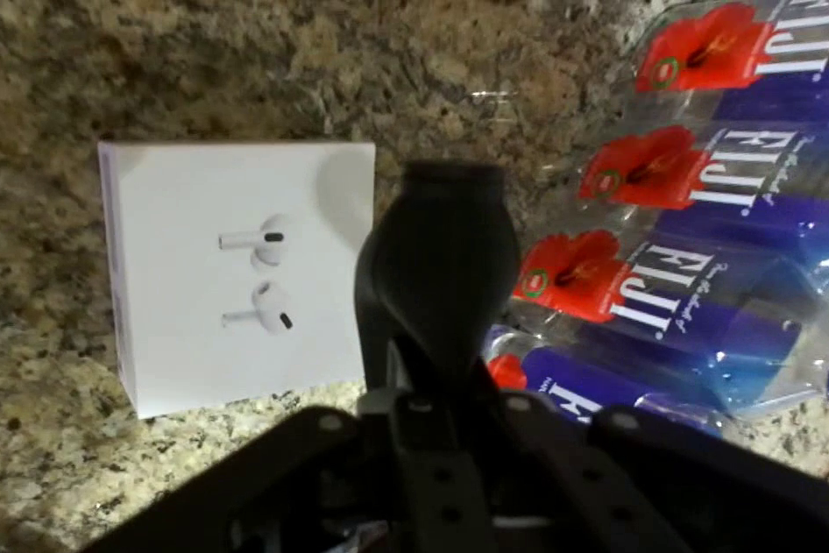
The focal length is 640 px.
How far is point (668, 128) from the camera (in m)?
0.317
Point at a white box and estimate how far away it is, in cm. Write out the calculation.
Pixel: (189, 194)
Endpoints: (237, 144), (237, 399)
Size in pixels = 399 - 144 = 255 px
Actual size: about 9.9 cm
Distance from the camera = focal length * actual size / size in pixels = 640 * 9.9 / 255 = 24.8 cm
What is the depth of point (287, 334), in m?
0.261
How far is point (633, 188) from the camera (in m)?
0.318
